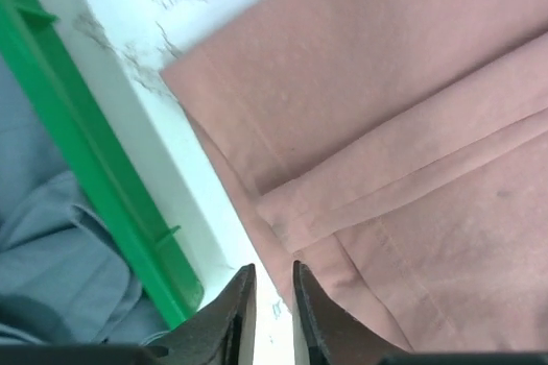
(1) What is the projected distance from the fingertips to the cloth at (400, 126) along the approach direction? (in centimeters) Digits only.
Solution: 10
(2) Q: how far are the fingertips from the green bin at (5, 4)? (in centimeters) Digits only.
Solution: 15
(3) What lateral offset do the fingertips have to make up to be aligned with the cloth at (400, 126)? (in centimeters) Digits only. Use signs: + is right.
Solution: 7
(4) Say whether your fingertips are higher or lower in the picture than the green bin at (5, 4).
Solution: lower
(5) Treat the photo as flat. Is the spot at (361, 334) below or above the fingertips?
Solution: below
